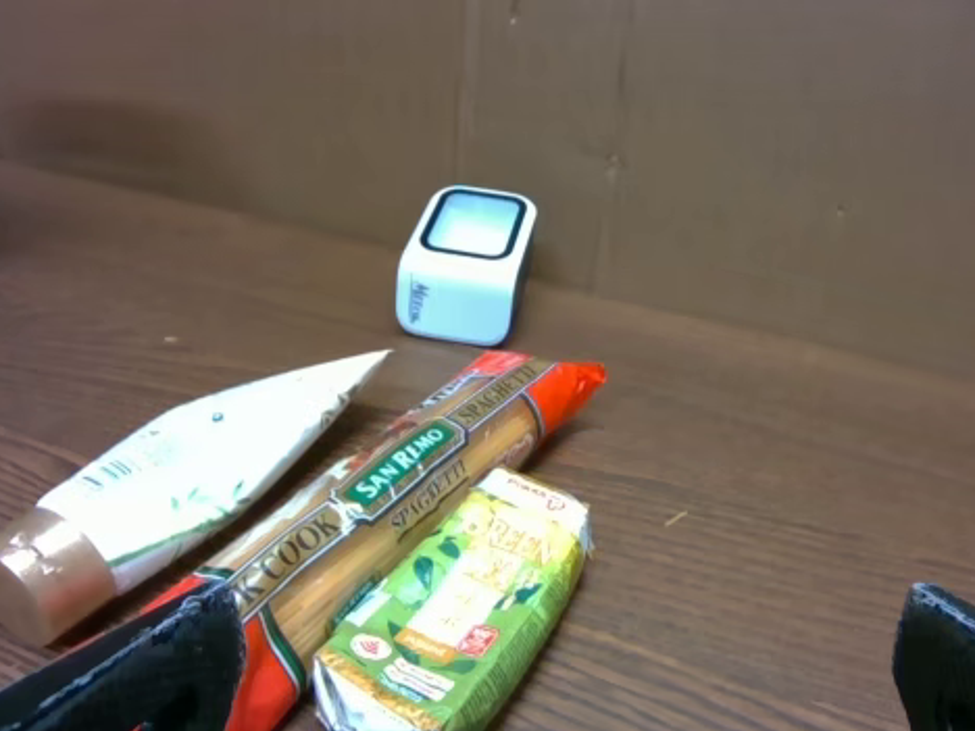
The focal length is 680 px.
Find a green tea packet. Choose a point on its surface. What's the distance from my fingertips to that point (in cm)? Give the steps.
Where the fingertips would meet: pixel (563, 620), depth ~ 9.5 cm
Green tea packet: pixel (419, 665), depth ~ 24.1 cm
Forward = object depth - fingertip depth = 24.1 - 9.5 = 14.6 cm
Right of the fingertips ~ -5.2 cm
Down from the fingertips ~ 7.0 cm
Straight-line distance = sqrt(forward**2 + right**2 + down**2) = sqrt(14.6**2 + (-5.2)**2 + 7.0**2) = 17.0 cm
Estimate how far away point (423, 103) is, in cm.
61.7
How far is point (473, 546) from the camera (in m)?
0.292
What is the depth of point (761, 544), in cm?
36.2
